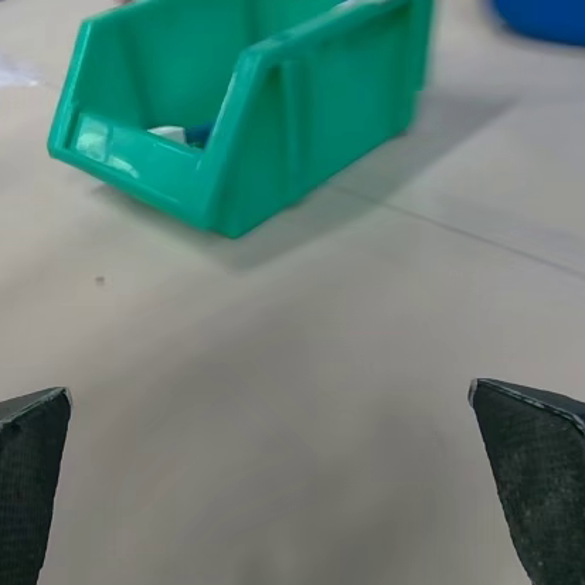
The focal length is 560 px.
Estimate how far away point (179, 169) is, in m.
0.22
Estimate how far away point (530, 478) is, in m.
0.08
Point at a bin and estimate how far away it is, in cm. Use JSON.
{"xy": [242, 114], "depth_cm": 19.9}
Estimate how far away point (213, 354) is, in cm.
19.1
